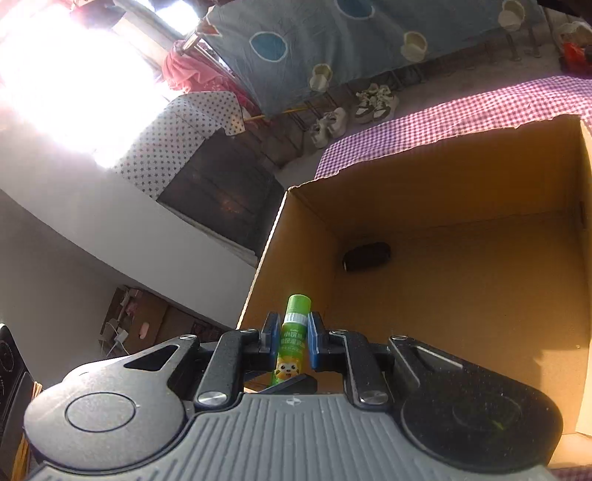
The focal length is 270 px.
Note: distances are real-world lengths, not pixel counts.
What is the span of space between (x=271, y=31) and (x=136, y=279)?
4.259ft

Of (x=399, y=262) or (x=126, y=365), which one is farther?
(x=399, y=262)

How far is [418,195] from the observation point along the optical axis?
22.6 centimetres

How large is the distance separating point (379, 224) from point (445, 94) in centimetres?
113.7

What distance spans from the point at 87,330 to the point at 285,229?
130.5 centimetres

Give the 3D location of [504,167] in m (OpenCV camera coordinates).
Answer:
(0.163, -0.066, 0.160)

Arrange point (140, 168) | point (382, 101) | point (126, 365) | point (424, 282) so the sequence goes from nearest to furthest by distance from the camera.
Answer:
point (126, 365), point (424, 282), point (140, 168), point (382, 101)

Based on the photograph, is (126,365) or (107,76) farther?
(107,76)

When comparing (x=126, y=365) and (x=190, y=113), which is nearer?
(x=126, y=365)

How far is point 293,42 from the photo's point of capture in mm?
1105

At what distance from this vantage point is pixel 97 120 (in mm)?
1232

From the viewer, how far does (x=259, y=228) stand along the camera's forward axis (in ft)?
4.188

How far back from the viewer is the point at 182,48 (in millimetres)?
1272

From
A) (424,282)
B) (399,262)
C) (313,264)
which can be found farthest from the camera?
(313,264)

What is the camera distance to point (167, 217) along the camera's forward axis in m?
0.907

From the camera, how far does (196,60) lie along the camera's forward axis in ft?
4.306

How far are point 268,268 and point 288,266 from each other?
23 mm

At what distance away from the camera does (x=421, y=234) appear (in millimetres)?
263

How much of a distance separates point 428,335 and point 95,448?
9.33 inches

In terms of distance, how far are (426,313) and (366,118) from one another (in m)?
1.254

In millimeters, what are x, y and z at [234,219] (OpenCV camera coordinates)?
(-261, -143, 1187)

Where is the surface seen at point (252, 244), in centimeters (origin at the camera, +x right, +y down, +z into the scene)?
(-18.8, -3.6, 124.4)

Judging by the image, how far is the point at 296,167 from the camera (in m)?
1.511
